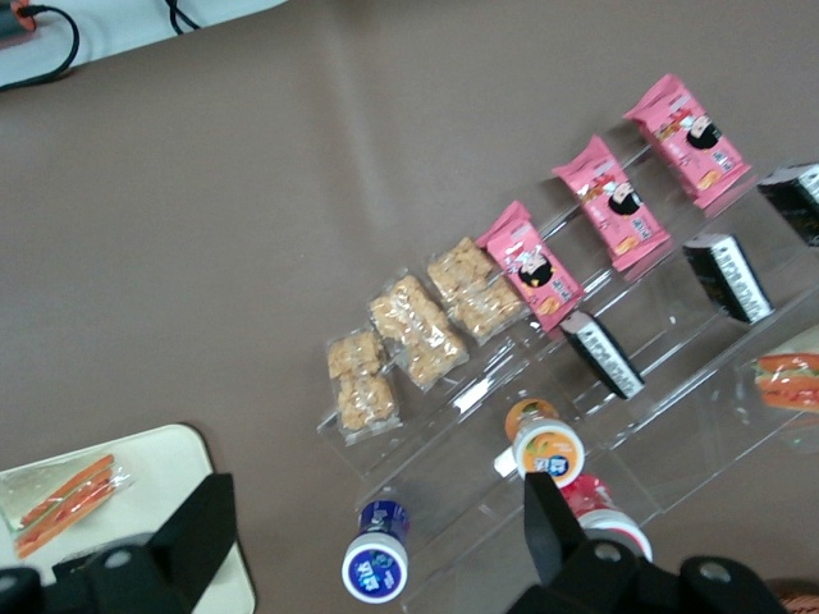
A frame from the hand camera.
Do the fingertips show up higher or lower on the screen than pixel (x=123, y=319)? In the image, the fingertips appear lower than pixel (x=123, y=319).
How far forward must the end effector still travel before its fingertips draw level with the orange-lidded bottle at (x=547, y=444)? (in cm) 23.2 cm more.
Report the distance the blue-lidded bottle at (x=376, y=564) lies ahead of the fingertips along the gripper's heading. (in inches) 9.3 in from the fingertips.
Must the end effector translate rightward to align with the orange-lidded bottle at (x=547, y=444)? yes
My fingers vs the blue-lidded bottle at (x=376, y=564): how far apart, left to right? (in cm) 2.4 cm left, roughly.
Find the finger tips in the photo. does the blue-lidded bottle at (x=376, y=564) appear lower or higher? The blue-lidded bottle at (x=376, y=564) is lower in the photo.
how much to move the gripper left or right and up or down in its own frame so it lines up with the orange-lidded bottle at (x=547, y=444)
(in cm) You'd move 11.4 cm right and 8.7 cm down.
